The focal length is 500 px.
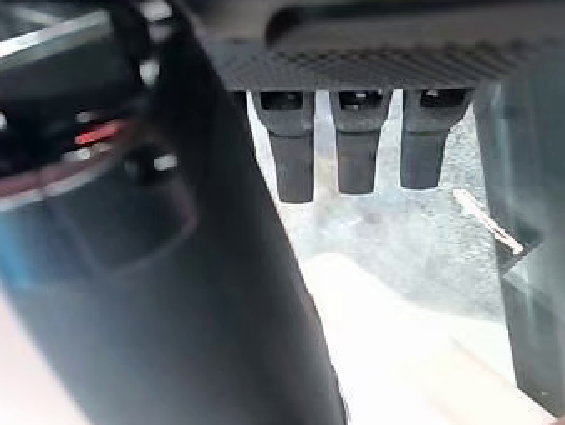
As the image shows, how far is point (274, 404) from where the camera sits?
0.076 m

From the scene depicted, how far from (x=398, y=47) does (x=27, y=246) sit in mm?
48

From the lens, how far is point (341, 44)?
6.2cm

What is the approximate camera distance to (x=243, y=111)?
0.116 m

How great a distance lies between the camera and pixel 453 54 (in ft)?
0.212

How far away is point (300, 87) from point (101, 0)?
3.8 cm

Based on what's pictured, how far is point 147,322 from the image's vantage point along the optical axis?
0.063 metres

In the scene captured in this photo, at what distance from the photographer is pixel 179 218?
2.39 inches

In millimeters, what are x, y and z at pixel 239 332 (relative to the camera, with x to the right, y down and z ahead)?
(-6, 16, 69)

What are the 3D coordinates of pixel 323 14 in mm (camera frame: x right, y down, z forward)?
(4, -21, 55)

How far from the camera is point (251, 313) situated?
0.226 ft

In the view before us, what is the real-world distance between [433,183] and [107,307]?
94mm

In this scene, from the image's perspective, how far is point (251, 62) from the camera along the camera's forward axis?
74 mm

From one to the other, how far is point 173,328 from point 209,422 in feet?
0.056

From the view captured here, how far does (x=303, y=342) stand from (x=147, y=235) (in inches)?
1.16

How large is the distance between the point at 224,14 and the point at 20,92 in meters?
0.023

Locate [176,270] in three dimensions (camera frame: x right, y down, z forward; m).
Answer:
(-0.013, 0.007, 0.063)

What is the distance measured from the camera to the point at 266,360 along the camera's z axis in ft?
0.238
